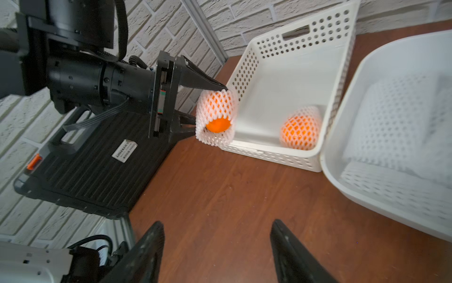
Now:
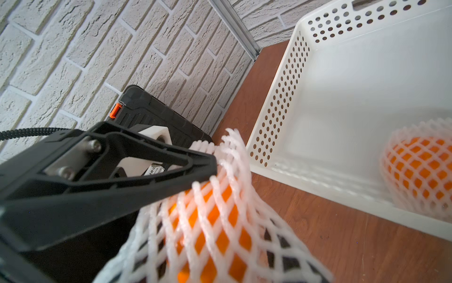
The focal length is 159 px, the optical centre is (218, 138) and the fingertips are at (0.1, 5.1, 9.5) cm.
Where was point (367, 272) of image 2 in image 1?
[267, 196]
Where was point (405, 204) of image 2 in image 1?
[285, 145]
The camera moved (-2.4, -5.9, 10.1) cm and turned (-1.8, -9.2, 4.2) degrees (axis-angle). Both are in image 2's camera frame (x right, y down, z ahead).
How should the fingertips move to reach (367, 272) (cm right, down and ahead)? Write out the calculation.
In image 1: (267, 196)
Lens distortion: small
With the camera's turn undone = (267, 196) rotated by (1.8, 9.2, -4.2) degrees = (300, 189)
Parallax in y = 189 - 272 = -83 px
Pixels from centre = 189 - 138 = 51 px
Depth = (focal length × move down - pixels from centre × move ahead) / parallax = (159 × (-5.9) - 51 × 10.1) / (-83) = (-938.1 - 515.1) / (-83) = -1453.2 / (-83) = 17.5 cm
Right of the camera ≈ 16.5 cm
Down from the camera ≈ 13.8 cm
From the fingertips = (right, down, depth) - fingertips = (16.5, 13.8, 17.5) - (0.1, 5.1, 9.5) = (16.4, 8.7, 8.0) cm
Between the fingers? no
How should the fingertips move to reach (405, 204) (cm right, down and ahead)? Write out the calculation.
In image 1: (285, 145)
Lens distortion: small
With the camera's turn undone = (285, 145) rotated by (1.8, 9.2, -4.2) degrees = (318, 134)
Parallax in x = 318 - 405 = -87 px
Pixels from centre = 318 - 218 = 100 px
Depth = (focal length × move right - pixels from centre × move ahead) / parallax = (159 × (-2.4) - 100 × 10.1) / (-87) = (-381.6 - 1010) / (-87) = -1391.6 / (-87) = 16.0 cm
Right of the camera ≈ 18.9 cm
Down from the camera ≈ 6.2 cm
From the fingertips = (right, down, depth) - fingertips = (18.9, 6.2, 16.0) - (0.1, 5.1, 9.5) = (18.8, 1.1, 6.5) cm
Between the fingers? no
